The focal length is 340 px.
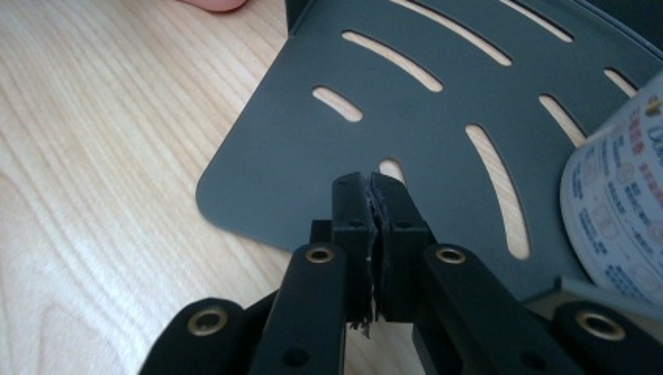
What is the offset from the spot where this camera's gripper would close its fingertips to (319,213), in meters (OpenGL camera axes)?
(-0.012, -0.001, 0.009)

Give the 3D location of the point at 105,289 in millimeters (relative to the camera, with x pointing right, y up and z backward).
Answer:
(-69, -31, -103)

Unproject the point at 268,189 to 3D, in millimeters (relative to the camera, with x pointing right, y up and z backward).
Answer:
(-22, -1, -120)

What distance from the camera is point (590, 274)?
0.303ft

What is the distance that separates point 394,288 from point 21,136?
0.151 metres

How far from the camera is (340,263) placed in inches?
2.60

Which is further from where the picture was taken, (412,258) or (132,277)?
(132,277)

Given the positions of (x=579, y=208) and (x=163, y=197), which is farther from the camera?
(x=163, y=197)

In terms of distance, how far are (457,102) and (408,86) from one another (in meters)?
0.022

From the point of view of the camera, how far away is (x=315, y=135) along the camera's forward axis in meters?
0.133

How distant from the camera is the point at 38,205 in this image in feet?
0.382

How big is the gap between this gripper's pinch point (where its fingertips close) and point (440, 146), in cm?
4.5

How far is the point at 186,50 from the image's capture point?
0.158m

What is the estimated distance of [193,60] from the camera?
15.5 centimetres

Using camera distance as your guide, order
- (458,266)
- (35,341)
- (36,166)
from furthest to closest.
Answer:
(36,166) → (35,341) → (458,266)

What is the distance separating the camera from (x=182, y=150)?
13.0cm

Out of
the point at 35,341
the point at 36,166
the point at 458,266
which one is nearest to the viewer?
the point at 458,266

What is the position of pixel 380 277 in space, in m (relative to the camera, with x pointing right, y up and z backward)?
(0.011, -0.020, -0.076)

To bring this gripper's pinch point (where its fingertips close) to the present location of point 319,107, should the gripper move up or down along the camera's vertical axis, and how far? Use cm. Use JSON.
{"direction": "up", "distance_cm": 4.0}

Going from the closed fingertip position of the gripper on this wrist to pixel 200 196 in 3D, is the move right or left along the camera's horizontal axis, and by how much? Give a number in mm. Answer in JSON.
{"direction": "left", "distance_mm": 54}

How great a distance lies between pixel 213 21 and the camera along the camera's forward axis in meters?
0.169

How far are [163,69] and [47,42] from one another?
59 mm

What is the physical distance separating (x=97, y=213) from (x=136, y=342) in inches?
1.86

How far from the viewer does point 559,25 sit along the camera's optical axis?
0.560ft

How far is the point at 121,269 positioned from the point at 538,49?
0.197m
